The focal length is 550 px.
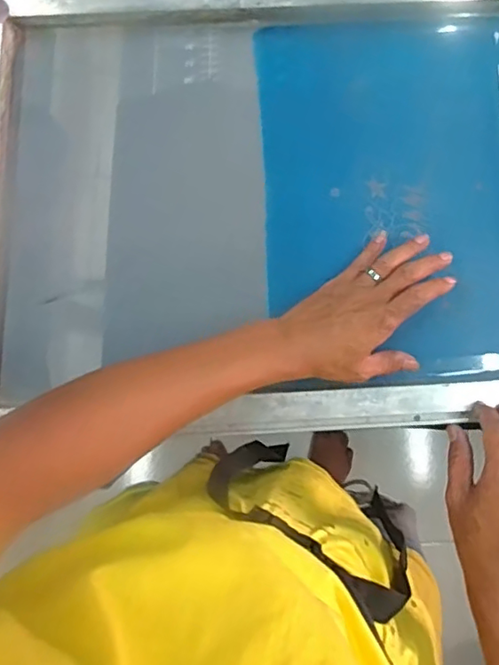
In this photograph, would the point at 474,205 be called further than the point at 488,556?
Yes

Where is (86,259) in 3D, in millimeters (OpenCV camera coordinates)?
(-162, -80, 580)

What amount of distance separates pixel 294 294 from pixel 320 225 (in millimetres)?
75

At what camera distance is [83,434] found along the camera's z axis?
401 millimetres

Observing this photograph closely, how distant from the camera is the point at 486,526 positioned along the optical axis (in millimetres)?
429

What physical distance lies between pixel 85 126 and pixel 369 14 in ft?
1.06

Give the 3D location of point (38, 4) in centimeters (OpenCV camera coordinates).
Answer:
(-22.1, -34.7, 56.2)

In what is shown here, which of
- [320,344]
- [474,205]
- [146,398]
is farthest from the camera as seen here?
[474,205]

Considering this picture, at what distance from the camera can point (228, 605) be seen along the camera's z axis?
0.33m

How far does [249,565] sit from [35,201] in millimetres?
416

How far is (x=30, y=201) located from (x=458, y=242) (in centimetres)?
43.7

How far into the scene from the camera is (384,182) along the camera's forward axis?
540mm

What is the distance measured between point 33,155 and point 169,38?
19.0 cm

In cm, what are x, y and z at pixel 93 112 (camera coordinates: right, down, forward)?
(-16.5, -23.9, 58.4)

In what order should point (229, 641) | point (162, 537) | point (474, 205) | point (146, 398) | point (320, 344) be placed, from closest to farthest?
point (229, 641) → point (162, 537) → point (146, 398) → point (320, 344) → point (474, 205)

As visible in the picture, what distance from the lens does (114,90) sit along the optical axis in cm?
58.4

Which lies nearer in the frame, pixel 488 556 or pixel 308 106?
pixel 488 556

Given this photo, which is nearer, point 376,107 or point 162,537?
point 162,537

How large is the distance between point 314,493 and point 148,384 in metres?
0.20

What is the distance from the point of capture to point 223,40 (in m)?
0.57

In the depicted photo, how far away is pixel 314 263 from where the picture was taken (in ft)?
1.80

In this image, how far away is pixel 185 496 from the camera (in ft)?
1.70

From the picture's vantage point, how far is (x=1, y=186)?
57.4 cm
